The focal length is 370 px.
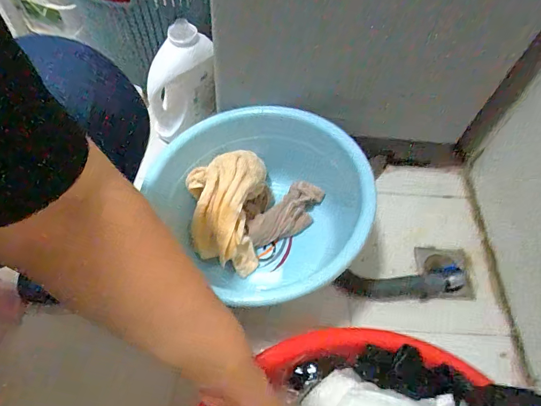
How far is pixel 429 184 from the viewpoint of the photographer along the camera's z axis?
834 mm

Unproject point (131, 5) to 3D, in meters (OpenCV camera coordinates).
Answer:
(-0.269, -0.383, 0.711)

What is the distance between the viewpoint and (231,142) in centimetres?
76.8

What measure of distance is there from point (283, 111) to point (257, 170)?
4.79 inches

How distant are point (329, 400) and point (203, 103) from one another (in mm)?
634

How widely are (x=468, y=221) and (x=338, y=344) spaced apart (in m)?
0.475

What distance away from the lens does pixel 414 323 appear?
0.666 m

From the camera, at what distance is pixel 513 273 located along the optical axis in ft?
2.434

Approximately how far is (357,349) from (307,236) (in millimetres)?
286

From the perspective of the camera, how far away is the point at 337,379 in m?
0.471

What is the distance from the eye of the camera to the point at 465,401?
454 millimetres

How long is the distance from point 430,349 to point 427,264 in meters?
0.289

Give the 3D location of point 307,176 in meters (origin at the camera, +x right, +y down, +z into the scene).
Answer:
(0.075, -0.055, 0.755)

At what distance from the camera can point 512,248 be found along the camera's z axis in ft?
2.497

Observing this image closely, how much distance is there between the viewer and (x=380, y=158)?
0.857m

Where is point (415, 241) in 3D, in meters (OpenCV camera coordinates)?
(0.301, 0.080, 0.764)

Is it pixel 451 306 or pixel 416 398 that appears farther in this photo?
pixel 451 306

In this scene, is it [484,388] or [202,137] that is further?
[202,137]

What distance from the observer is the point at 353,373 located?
0.478 metres

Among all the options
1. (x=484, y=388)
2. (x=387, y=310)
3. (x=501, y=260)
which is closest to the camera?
(x=484, y=388)

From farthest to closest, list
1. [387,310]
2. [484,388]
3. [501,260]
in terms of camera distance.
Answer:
[501,260] → [387,310] → [484,388]

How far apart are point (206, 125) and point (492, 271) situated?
0.652 m
